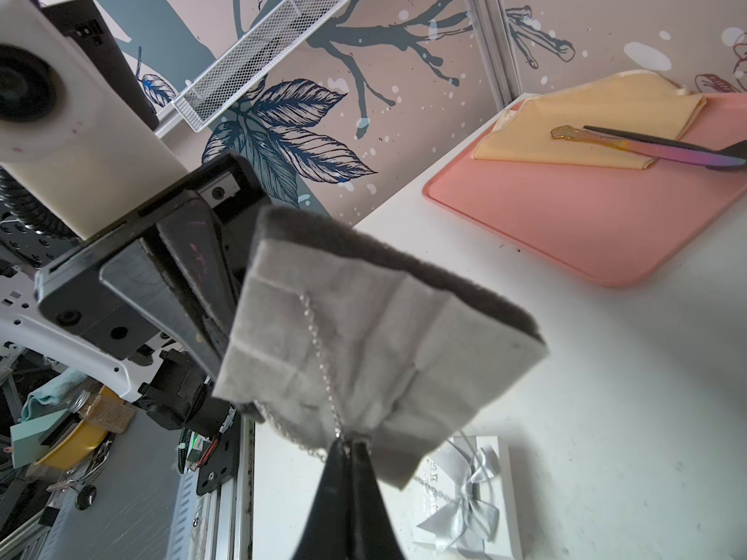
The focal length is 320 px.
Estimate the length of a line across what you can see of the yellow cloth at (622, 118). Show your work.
Physical size ≈ 26.8 cm
Opposite edges: (508, 111), (690, 123)
Size in the image = √((690 - 508)² + (123 - 111)²) = 182 px
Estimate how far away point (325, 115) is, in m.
0.635
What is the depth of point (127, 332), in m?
0.146
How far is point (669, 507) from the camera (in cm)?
20.9
